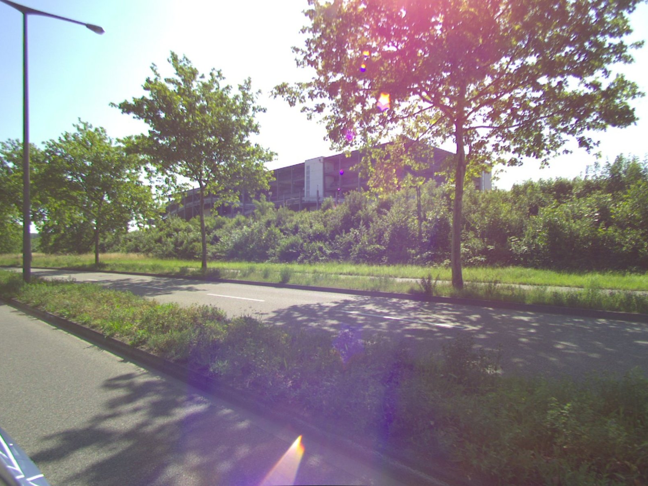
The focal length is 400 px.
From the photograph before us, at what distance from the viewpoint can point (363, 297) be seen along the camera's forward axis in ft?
41.1

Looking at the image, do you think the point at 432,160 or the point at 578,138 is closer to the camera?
the point at 578,138

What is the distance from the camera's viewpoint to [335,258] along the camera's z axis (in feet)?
104

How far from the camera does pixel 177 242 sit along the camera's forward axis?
54577 mm

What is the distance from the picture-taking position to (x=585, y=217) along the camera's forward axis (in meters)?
21.0

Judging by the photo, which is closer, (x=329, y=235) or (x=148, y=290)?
(x=148, y=290)

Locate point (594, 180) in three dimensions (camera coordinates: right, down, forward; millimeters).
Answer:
(16315, -3630, 24391)

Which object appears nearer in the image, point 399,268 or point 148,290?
point 148,290

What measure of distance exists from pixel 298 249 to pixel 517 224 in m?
17.5

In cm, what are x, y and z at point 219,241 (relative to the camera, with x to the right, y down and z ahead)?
(-1308, -22, 5048)

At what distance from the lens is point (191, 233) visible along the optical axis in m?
57.1

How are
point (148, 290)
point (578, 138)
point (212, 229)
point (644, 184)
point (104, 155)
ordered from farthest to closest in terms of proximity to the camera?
point (212, 229), point (104, 155), point (644, 184), point (148, 290), point (578, 138)

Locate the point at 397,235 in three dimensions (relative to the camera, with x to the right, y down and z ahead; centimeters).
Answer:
(525, -55, 2898)

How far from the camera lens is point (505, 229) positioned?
23521 mm

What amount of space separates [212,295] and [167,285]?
5.38 m

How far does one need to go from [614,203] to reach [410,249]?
11262 mm

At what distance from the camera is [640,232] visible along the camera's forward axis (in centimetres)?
1848

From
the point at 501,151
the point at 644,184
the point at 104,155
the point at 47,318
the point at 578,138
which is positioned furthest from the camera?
the point at 104,155

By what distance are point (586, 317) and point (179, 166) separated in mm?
21705

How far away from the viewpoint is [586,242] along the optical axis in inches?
768

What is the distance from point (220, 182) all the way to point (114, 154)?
1139cm

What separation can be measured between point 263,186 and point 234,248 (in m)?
18.7

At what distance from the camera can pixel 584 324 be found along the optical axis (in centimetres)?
764
